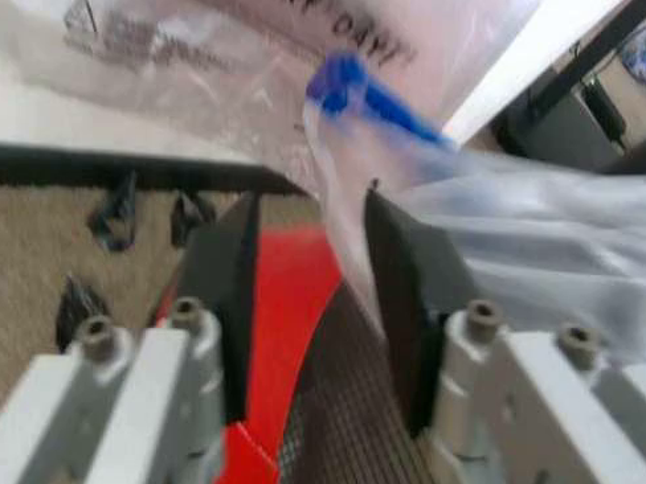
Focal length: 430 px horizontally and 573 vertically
Seen from the camera, point (359, 11) lies further off than point (50, 5) by about 7.3 centimeters.
Seen from the camera, point (137, 236) lies further off than point (151, 68) by about 19.0 centimeters.
Seen from the camera, point (400, 69) lies further off than point (58, 25) by about 9.1 centimeters.
